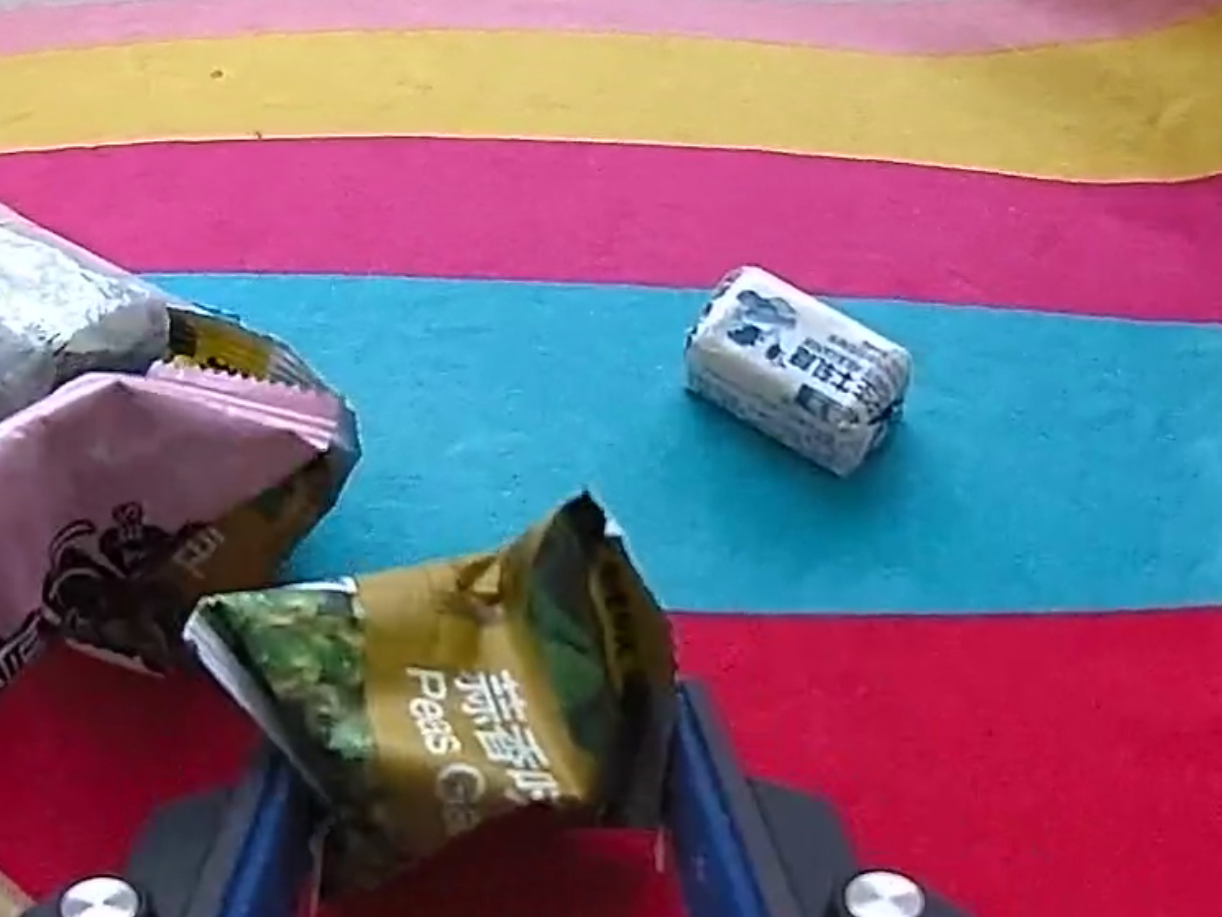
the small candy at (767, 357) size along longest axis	0.035 m.
